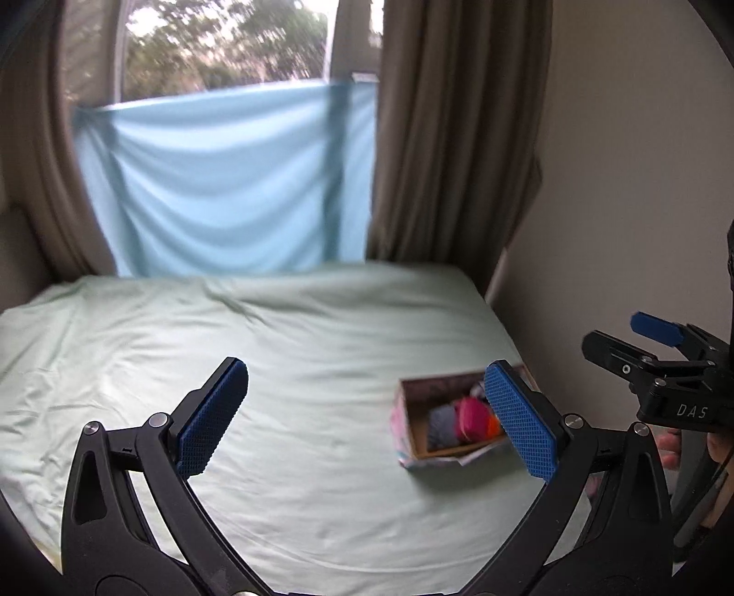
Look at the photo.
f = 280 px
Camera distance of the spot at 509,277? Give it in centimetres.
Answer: Roughly 94.1 centimetres
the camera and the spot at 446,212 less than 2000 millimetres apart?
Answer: Yes
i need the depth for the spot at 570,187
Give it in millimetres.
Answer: Roughly 608 millimetres
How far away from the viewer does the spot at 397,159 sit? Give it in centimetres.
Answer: Roughly 70.8 centimetres
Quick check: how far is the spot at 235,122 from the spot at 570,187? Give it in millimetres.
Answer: Roughly 1036 millimetres
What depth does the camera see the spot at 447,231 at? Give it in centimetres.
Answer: Roughly 92.3 centimetres
